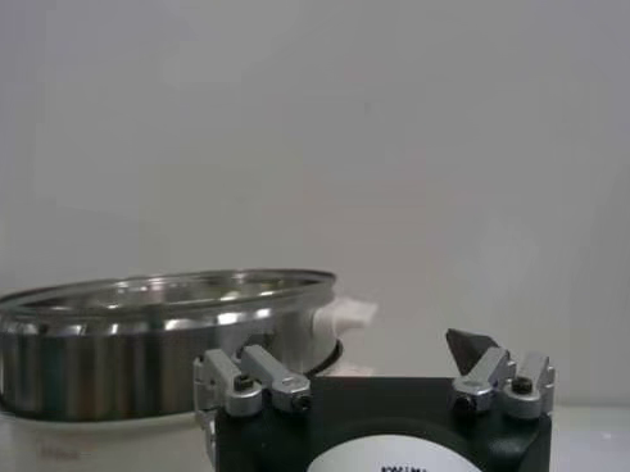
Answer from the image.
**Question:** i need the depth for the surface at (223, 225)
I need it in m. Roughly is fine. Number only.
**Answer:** 0.72

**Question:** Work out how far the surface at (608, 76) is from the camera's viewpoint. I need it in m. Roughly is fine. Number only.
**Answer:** 0.55

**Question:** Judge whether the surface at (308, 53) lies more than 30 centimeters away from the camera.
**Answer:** yes

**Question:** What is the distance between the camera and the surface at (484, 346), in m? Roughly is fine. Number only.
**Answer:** 0.18

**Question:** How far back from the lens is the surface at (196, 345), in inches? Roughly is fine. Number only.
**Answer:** 11

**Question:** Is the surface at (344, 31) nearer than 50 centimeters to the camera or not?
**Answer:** no

